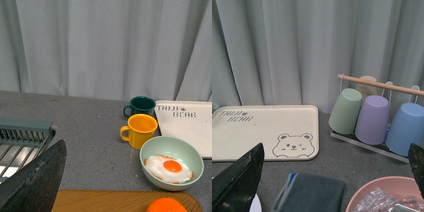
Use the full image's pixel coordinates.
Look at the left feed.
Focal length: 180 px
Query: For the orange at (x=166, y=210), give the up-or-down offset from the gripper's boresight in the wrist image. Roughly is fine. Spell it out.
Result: Down: twenty centimetres
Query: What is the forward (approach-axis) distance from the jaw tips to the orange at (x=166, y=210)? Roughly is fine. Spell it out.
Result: Nine centimetres
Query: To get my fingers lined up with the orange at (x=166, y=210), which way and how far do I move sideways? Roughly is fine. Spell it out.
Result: Right: five centimetres
